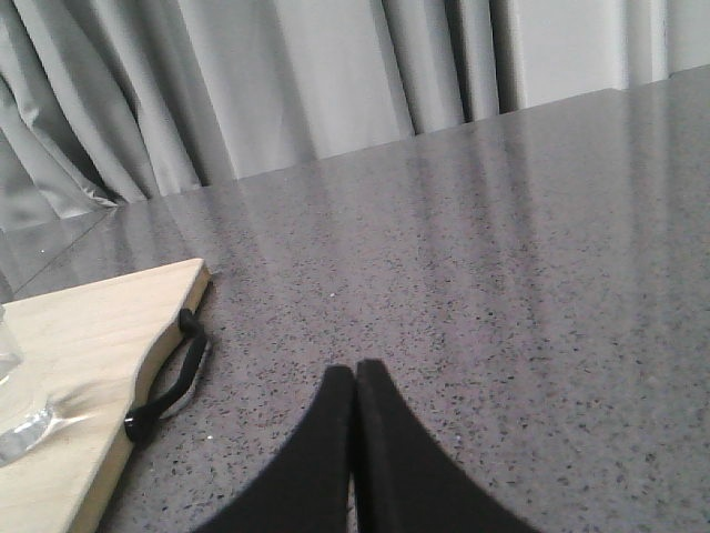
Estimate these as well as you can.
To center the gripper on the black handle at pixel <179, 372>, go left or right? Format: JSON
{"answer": "left"}
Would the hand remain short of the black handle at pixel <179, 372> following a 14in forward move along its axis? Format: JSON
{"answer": false}
